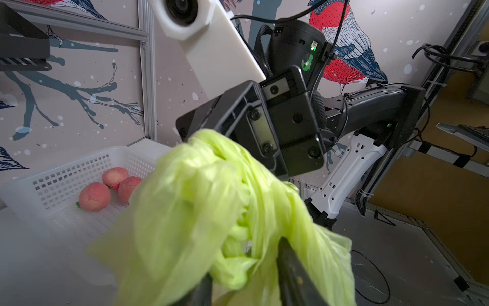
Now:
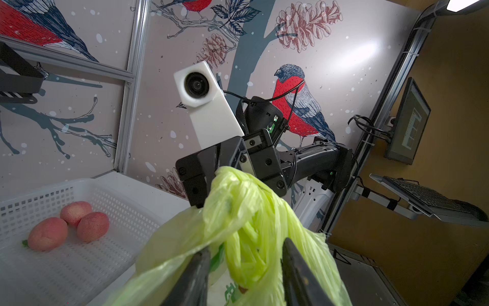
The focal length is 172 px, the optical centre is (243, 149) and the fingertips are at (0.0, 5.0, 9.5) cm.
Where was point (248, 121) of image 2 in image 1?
[272, 60]
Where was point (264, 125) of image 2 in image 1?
[296, 59]
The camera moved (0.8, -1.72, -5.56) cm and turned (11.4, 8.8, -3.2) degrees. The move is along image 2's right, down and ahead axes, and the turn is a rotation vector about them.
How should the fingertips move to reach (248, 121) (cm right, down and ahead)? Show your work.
Match in image 1: (272, 60)
Lens distortion: small, but non-square pixels can throw off triangulation
Depth ~ 25.8 cm
Right of the camera ~ 0.8 cm
Down from the camera ~ -3.9 cm
Offset = (right, down, depth) - fingertips = (0.8, -3.9, 25.8) - (0.0, 5.0, 9.5) = (0.8, -8.9, 16.3) cm
If I closed now, would that point be between the fingertips? no
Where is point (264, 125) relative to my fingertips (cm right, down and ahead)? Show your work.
Match in image 1: (296, 59)
Lens distortion: small, but non-square pixels can throw off triangulation
Depth ~ 25.0 cm
Right of the camera ~ 3.1 cm
Down from the camera ~ -3.3 cm
Offset = (right, down, depth) - fingertips = (3.1, -3.3, 25.0) - (0.0, 5.0, 9.5) = (3.1, -8.3, 15.5) cm
If I closed now, would that point be between the fingertips? no
